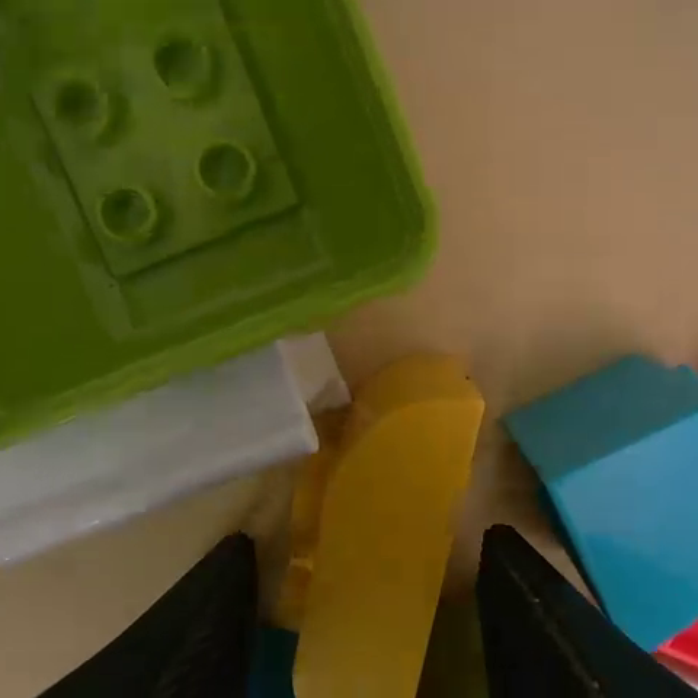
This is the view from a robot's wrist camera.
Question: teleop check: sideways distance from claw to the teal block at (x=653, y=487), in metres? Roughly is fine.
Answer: 0.04 metres right

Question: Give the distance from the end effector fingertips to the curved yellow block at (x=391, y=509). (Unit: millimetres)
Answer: 17 millimetres

